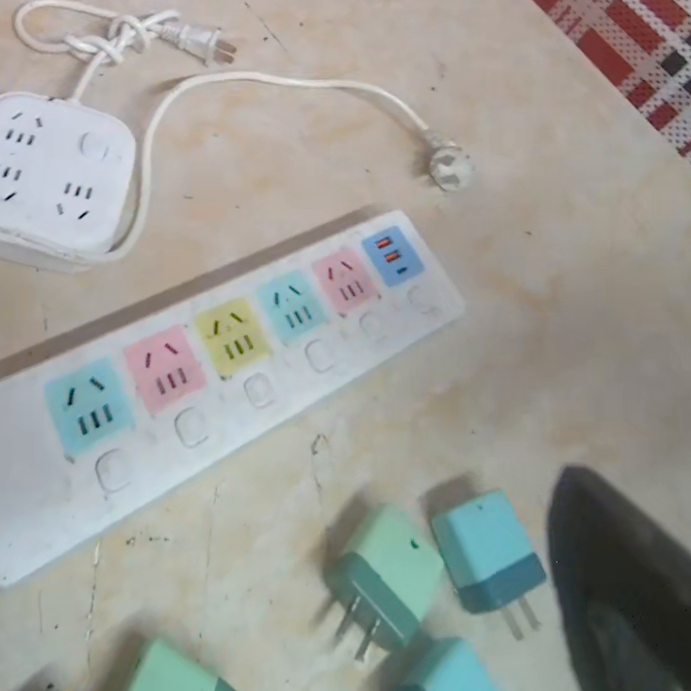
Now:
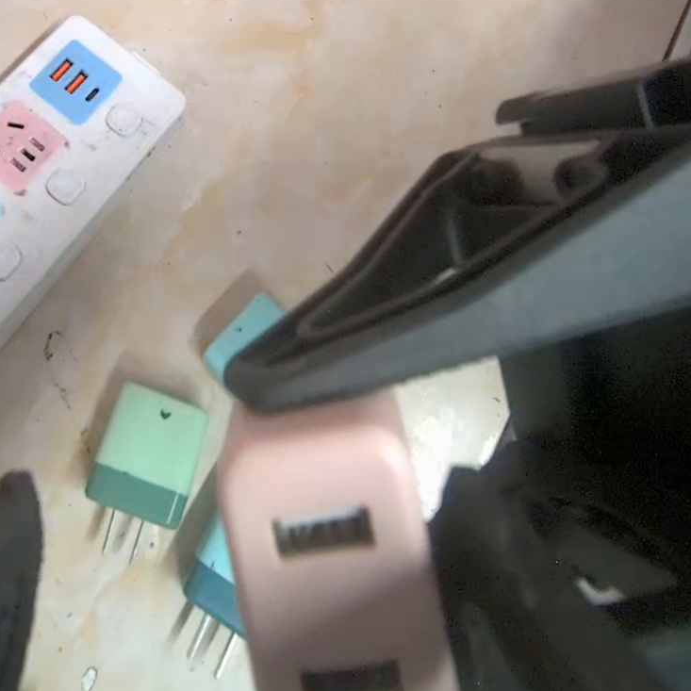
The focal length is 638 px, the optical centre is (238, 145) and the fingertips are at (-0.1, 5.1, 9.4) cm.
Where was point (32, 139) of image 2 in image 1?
[356, 281]
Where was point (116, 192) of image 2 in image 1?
[403, 350]
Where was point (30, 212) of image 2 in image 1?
[346, 332]
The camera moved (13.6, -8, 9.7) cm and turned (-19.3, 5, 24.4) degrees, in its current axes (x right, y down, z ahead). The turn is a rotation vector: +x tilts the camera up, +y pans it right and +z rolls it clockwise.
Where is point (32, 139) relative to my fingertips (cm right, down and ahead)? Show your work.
In image 1: (356, 281)
Lens distortion: small
Corrected for the turn = (356, 281) rotated by (19.3, -5, -24.4) degrees = (300, 21)
Disparity in x = 300 − 32 = 268 px
Pixels from centre = 300 − 238 = 62 px
Depth = (focal length × move right − pixels from centre × move ahead) / disparity = (638 × 13.6 − 62 × 9.7) / 268 = (8676.8 − 601.4) / 268 = 8075.4 / 268 = 30.1 cm
Right of the camera = (x − centre x) × depth / focal length = (32 − 238) × 30.1 / 638 = -9.7 cm
Down from the camera = (y − centre y) × depth / focal length = (139 − 145) × 30.1 / 638 = -0.3 cm
From the fingertips = (right, down, depth) − fingertips = (-9.7, -0.3, 30.1) − (-0.1, 5.1, 9.4) = (-9.6, -5.4, 20.7) cm
If I closed now, would that point be between the fingertips? no
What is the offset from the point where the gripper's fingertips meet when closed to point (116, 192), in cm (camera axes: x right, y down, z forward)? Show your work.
In image 1: (403, 350)
Lens distortion: small
Corrected for the turn = (403, 350) rotated by (19.3, -5, -24.4) degrees = (364, 63)
Disparity in x = 364 − 116 = 248 px
Pixels from centre = 364 − 238 = 126 px
Depth = (focal length × move right − pixels from centre × move ahead) / disparity = (638 × 13.6 − 126 × 9.7) / 248 = (8676.8 − 1222.2) / 248 = 7454.6 / 248 = 30.1 cm
Right of the camera = (x − centre x) × depth / focal length = (116 − 238) × 30.1 / 638 = -5.8 cm
Down from the camera = (y − centre y) × depth / focal length = (192 − 145) × 30.1 / 638 = 2.2 cm
From the fingertips = (right, down, depth) − fingertips = (-5.8, 2.2, 30.1) − (-0.1, 5.1, 9.4) = (-5.7, -2.9, 20.7) cm
If I closed now, would that point be between the fingertips? no
